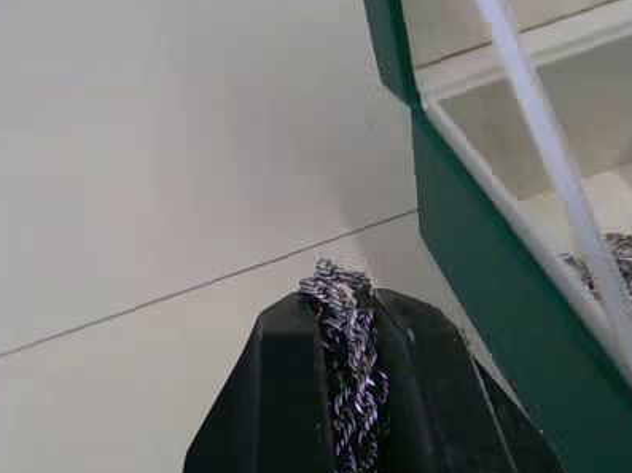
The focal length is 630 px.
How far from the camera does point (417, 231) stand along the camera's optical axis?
0.23 m

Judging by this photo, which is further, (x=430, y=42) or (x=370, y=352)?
(x=430, y=42)

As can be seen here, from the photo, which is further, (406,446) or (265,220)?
(265,220)

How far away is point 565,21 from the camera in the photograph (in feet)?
0.68

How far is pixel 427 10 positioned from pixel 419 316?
142 millimetres

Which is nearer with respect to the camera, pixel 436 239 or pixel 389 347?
pixel 389 347

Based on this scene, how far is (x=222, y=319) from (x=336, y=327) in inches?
5.85

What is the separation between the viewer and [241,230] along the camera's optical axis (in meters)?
0.25

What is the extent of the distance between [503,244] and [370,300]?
0.259 ft

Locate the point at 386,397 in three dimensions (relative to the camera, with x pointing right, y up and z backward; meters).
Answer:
(0.008, -0.019, -0.075)

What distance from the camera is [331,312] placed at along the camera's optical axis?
8.5 cm

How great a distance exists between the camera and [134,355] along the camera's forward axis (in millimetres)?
227

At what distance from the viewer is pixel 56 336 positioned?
24.3cm

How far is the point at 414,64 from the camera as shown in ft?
0.66

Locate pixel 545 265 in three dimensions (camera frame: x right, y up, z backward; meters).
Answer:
(0.052, -0.007, -0.143)

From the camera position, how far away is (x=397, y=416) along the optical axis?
7.1cm
